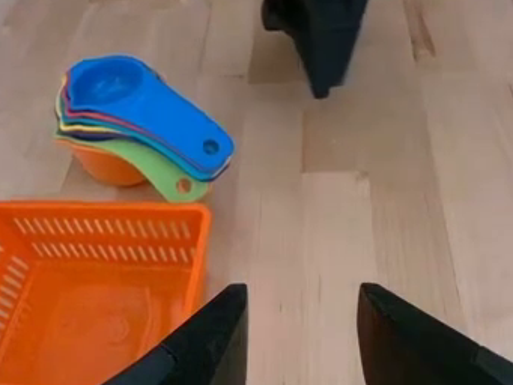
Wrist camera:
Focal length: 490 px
**Question:** Camera view: the orange basket near column 72, row 284 left or right of the gripper?
**Answer:** left

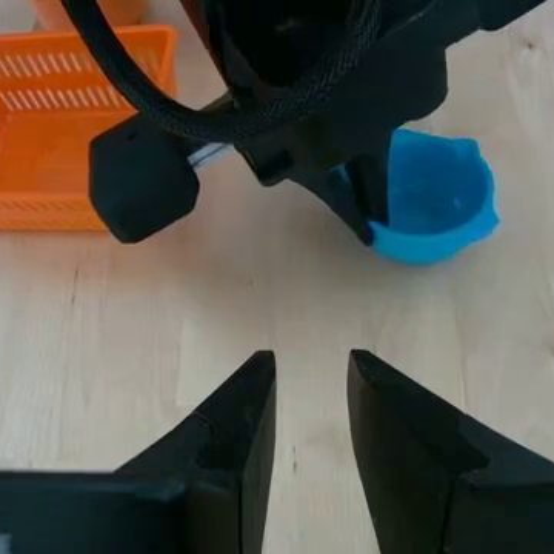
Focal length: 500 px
**Question:** Camera view: the orange basket near column 14, row 100 left or right of the gripper?
**Answer:** left

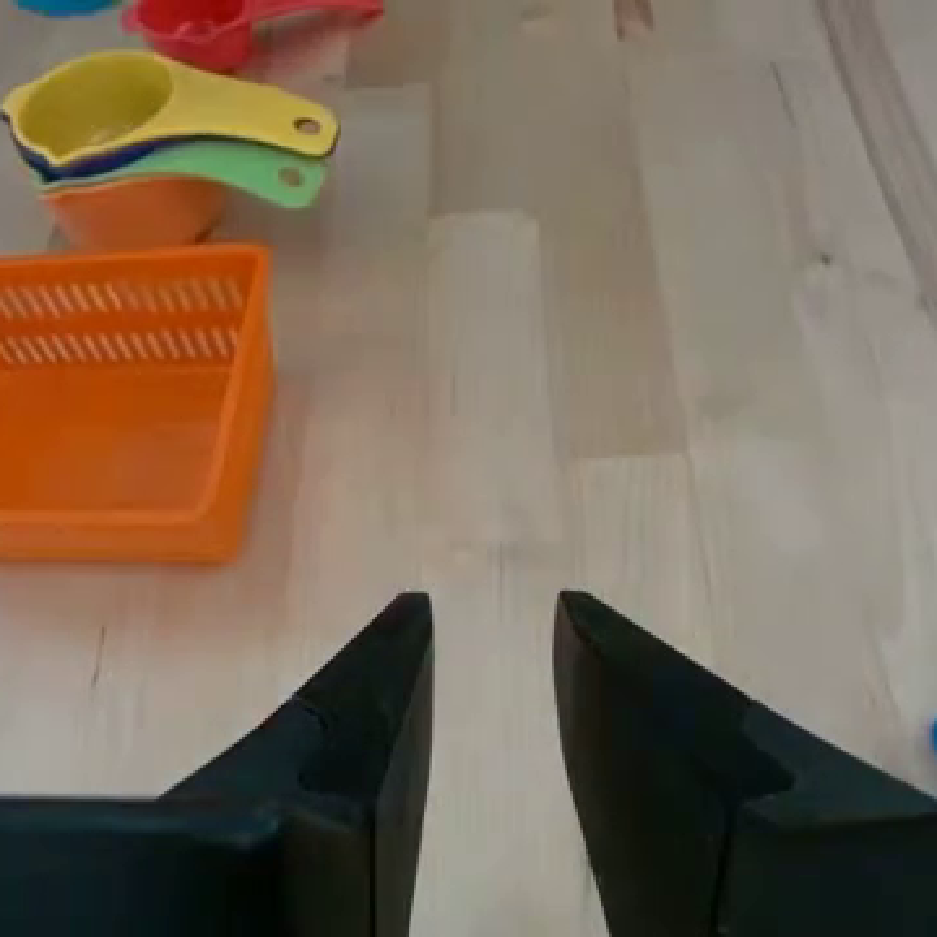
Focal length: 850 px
**Question:** Camera view: the orange basket near column 42, row 433 left or right of the gripper?
**Answer:** left

